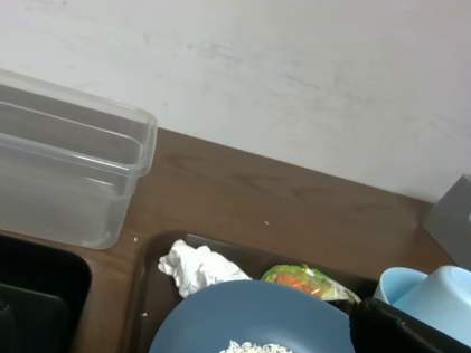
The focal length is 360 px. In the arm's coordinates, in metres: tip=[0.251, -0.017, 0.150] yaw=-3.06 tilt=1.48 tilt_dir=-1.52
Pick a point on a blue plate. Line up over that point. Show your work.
Blue plate: pixel (257, 312)
Going straight down, the gripper lands: below the image
Gap right in the image ≈ 0.101 m
Gap up in the image ≈ 0.124 m
Image right, in the arm's axes = (cos(yaw), sin(yaw)) = (cos(-3.06), sin(-3.06)) = (-0.997, -0.082)
Image up, in the arm's axes = (-sin(yaw), cos(yaw)) = (0.082, -0.997)
Move = gap right * image right + gap up * image up = 0.101 * (-0.997, -0.082) + 0.124 * (0.082, -0.997) = (-0.091, -0.132) m
Goal = tip + move = (0.251, -0.017) + (-0.091, -0.132) = (0.160, -0.149) m
Length of the move = sqrt((-0.091)^2 + (-0.132)^2) = 0.160 m
Lined up to begin with (within 0.02 m)? 0.160 >= 0.02, so no
